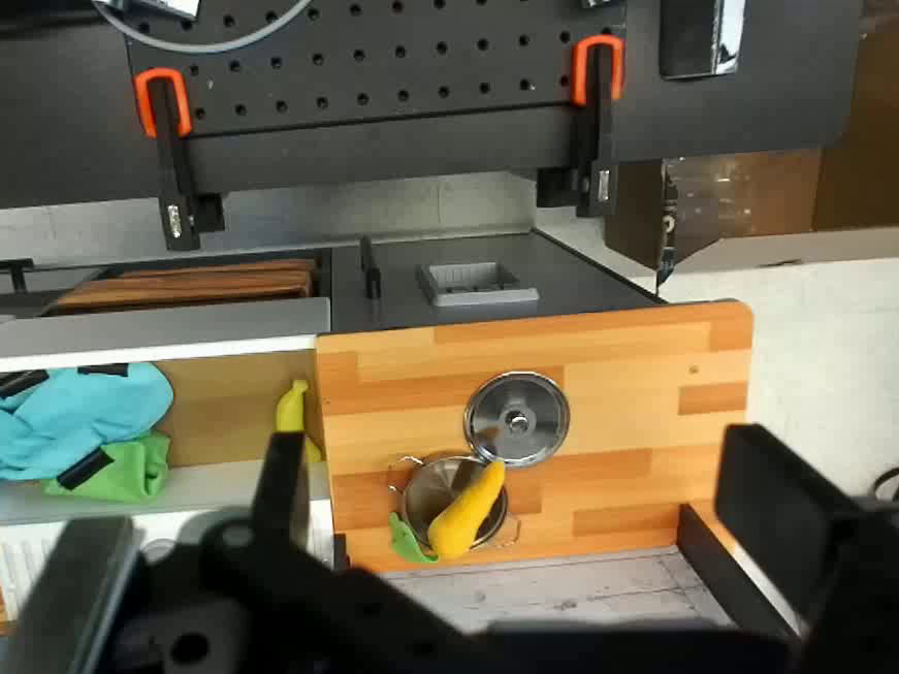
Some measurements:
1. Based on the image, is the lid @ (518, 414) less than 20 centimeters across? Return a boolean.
true
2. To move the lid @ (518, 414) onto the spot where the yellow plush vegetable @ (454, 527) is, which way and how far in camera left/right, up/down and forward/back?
left 6.0 centimeters, down 9.8 centimeters, back 2.6 centimeters
